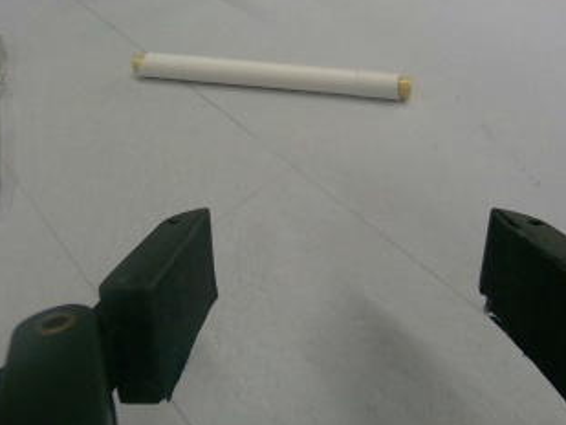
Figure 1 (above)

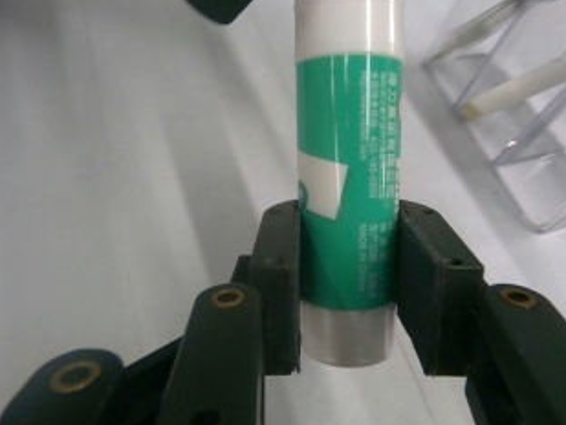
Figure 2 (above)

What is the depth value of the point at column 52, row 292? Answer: Roughly 14.7 centimetres from the viewpoint.
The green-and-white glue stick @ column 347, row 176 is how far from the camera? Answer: Estimated at 8.7 centimetres.
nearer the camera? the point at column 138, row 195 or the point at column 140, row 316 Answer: The point at column 140, row 316 is nearer.
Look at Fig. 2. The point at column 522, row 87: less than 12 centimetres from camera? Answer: No.
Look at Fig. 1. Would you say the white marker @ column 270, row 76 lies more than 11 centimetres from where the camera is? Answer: Yes.
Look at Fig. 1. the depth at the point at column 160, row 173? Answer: 18.0 centimetres.
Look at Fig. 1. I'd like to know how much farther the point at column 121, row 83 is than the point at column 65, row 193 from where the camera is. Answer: 4.5 centimetres farther.
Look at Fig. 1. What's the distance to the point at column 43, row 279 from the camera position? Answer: It's roughly 15.1 centimetres from the lens.
